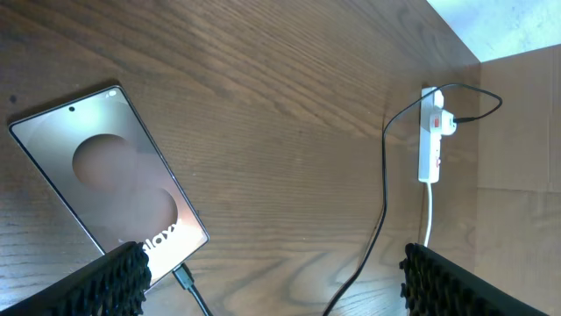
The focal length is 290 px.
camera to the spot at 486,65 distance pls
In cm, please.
91.7 centimeters
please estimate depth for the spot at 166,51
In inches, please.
10.3 inches
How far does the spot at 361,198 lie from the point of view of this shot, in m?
0.475 meters
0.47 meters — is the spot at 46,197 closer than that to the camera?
Yes
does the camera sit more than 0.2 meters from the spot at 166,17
Yes
